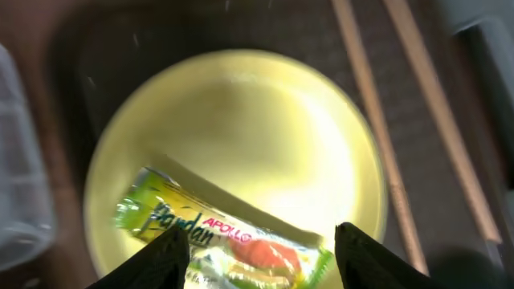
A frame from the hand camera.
(1) What about the yellow plate near <241, 136>, within 0.05 m of the jaw tips? True or false?
Solution: false
(2) Distance, please: fingertips to the green-and-orange snack wrapper near <217, 233>. Answer in meters.
Solution: 0.074 m
